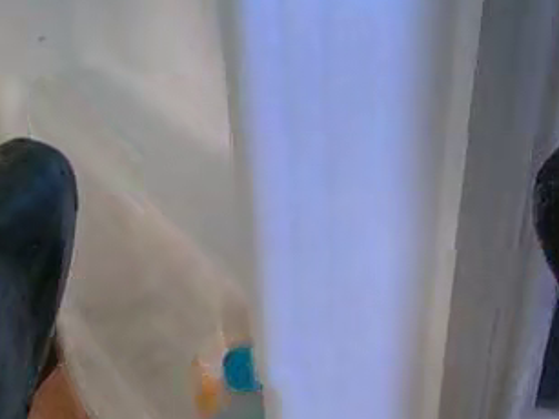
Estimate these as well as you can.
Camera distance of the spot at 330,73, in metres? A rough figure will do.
Roughly 0.22 m

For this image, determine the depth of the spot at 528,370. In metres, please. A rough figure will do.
Roughly 0.30 m

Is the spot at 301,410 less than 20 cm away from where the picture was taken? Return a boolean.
False

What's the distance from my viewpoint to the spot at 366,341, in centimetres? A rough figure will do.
Roughly 29 cm

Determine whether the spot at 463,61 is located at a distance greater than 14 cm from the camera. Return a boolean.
True

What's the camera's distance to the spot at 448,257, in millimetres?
Roughly 271 mm

